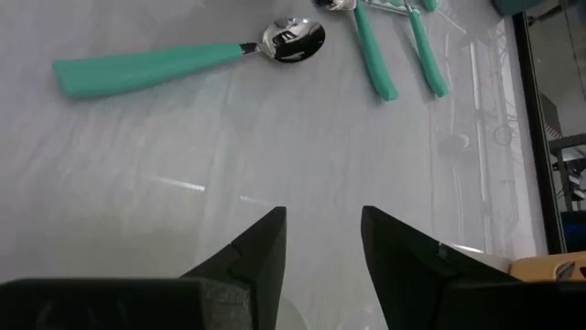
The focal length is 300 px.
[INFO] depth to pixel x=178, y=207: 17.5 centimetres
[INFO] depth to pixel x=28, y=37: 15.3 centimetres
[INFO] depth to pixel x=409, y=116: 32.4 centimetres
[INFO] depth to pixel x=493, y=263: 35.3 centimetres
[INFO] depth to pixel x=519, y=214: 42.1 centimetres
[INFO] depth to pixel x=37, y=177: 14.3 centimetres
